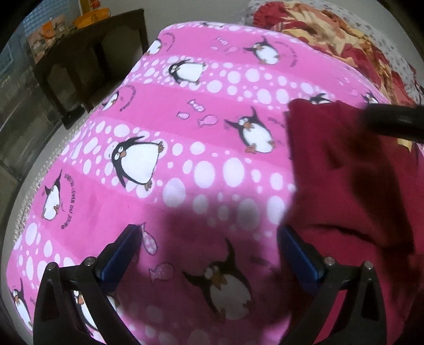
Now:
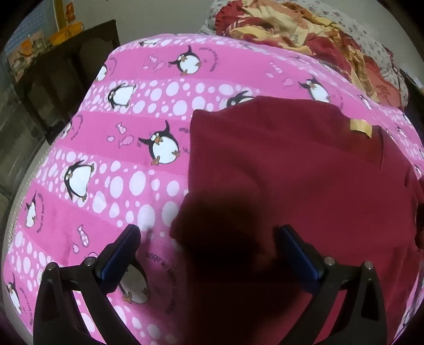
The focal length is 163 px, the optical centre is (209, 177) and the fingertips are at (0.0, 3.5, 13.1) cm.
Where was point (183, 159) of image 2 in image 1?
[280, 150]
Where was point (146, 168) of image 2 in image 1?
[241, 155]
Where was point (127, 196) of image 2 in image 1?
[220, 187]
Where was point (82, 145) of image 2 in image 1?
[138, 119]
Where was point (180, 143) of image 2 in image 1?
[273, 133]
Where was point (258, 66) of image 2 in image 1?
[331, 72]
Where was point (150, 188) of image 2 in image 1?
[250, 179]
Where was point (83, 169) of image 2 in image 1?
[144, 147]
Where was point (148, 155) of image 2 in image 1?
[240, 140]
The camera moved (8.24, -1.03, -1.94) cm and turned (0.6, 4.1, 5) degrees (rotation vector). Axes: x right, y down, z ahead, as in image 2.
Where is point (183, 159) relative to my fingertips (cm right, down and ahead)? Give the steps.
Match in image 1: (280, 150)
Lens distortion: small
With the camera's turn undone = (280, 150) rotated by (-0.6, -4.1, -5) degrees = (264, 147)
Shift in x = 264 - 183 = 81 px
Pixels from centre = 264 - 209 = 55 px
Depth = (focal length * move right - pixels from centre * move ahead) / shift = (163 * 8.24 - 55 * (-1.94)) / 81 = (1343.12 - (-106.7)) / 81 = 1449.82 / 81 = 17.9 cm
Right of the camera = (x - centre x) * depth / focal length = (183 - 209) * 17.9 / 163 = -2.9 cm
Down from the camera = (y - centre y) * depth / focal length = (159 - 177) * 17.9 / 163 = -2.0 cm
Offset = (right, down, depth) - fingertips = (-2.9, -2.0, 17.9) - (0.0, 3.5, 13.1) = (-2.9, -5.5, 4.8) cm
Is that point where the fingertips would close? no
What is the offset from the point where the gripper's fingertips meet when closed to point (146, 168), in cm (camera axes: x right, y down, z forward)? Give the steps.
Match in image 1: (241, 155)
Lens distortion: small
With the camera's turn undone = (241, 155) rotated by (-0.6, -4.1, -5) degrees = (227, 155)
Shift in x = 227 - 146 = 81 px
Pixels from centre = 227 - 209 = 18 px
Depth = (focal length * move right - pixels from centre * move ahead) / shift = (163 * 8.24 - 18 * (-1.94)) / 81 = (1343.12 - (-34.92)) / 81 = 1378.04 / 81 = 17.0 cm
Right of the camera ~ -6.9 cm
Down from the camera ~ -1.1 cm
Offset = (right, down, depth) - fingertips = (-6.9, -1.1, 17.0) - (0.0, 3.5, 13.1) = (-6.9, -4.6, 3.9) cm
Is that point where the fingertips would close? no
